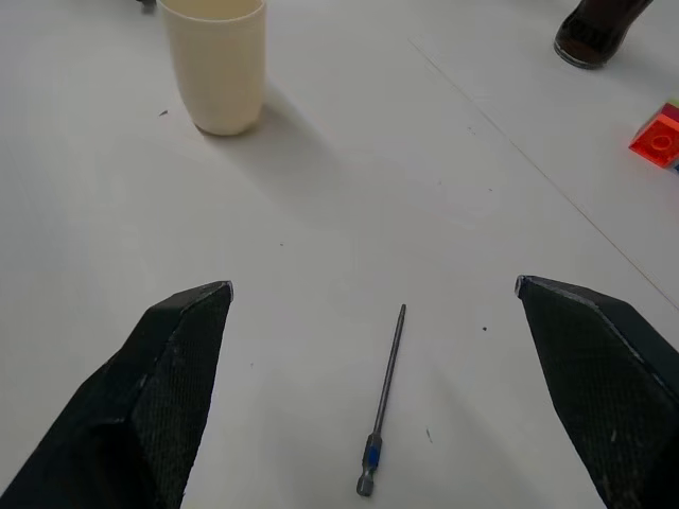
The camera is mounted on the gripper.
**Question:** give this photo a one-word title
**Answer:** tabletop

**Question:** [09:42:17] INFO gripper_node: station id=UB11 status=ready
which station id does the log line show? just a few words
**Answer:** station id UB11

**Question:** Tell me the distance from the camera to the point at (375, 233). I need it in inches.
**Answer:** 10

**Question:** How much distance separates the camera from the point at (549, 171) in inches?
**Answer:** 12

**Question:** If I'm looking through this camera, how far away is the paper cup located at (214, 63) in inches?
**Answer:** 9

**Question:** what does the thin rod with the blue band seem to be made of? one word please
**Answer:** metal

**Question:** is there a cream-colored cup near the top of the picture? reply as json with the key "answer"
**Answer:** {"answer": "yes"}

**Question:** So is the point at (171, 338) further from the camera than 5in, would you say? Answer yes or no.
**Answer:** No.

